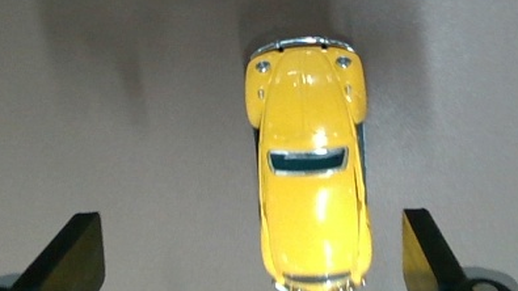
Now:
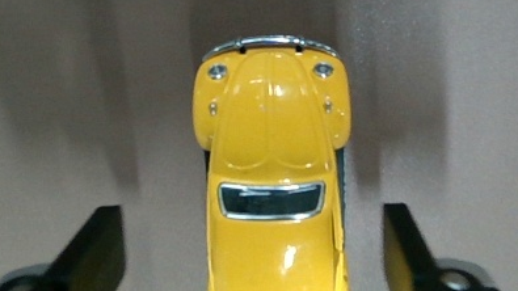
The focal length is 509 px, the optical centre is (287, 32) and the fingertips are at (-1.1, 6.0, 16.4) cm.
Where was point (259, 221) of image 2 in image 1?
[299, 176]
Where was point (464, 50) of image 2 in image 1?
[445, 33]
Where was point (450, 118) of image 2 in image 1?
[434, 89]
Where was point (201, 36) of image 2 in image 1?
[237, 27]
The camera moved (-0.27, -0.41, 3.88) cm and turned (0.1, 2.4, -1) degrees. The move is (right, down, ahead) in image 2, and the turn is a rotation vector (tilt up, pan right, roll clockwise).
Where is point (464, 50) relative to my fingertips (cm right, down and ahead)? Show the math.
In image 1: (445, 33)
Lens distortion: small
Without the rotation = (445, 33) rotated by (-0.1, -2.4, 1) degrees = (422, 36)
Disparity in x = 422 − 464 = -42 px
Pixels from centre = 422 − 287 = 135 px
Depth = (focal length × move right − pixels from centre × move ahead) ÷ disparity = (509 × (-0.27) − 135 × 3.88) ÷ (-42) = (-137.43 − 523.8) ÷ (-42) = -661.23 ÷ (-42) = 15.7 cm
Right of the camera = (x − centre x) × depth ÷ focal length = (464 − 287) × 15.7 ÷ 509 = 5.5 cm
Down from the camera = (y − centre y) × depth ÷ focal length = (50 − 32) × 15.7 ÷ 509 = 0.6 cm
Offset = (right, down, depth) − fingertips = (5.5, 0.6, 15.7) − (-1.1, 6.0, 16.4) = (6.6, -5.4, -0.7) cm
Would the fingertips close on that exact spot? no
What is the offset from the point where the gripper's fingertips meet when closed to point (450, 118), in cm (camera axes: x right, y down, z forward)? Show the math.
In image 1: (434, 89)
Lens distortion: small
Without the rotation = (434, 89) rotated by (-0.1, -2.4, 1) degrees = (410, 92)
Disparity in x = 410 − 450 = -40 px
Pixels from centre = 410 − 287 = 123 px
Depth = (focal length × move right − pixels from centre × move ahead) ÷ disparity = (509 × (-0.27) − 123 × 3.88) ÷ (-40) = (-137.43 − 477.24) ÷ (-40) = -614.67 ÷ (-40) = 15.4 cm
Right of the camera = (x − centre x) × depth ÷ focal length = (450 − 287) × 15.4 ÷ 509 = 4.9 cm
Down from the camera = (y − centre y) × depth ÷ focal length = (118 − 32) × 15.4 ÷ 509 = 2.6 cm
Offset = (right, down, depth) − fingertips = (4.9, 2.6, 15.4) − (-1.1, 6.0, 16.4) = (6.0, -3.4, -1.0) cm
Would the fingertips close on that exact spot? no
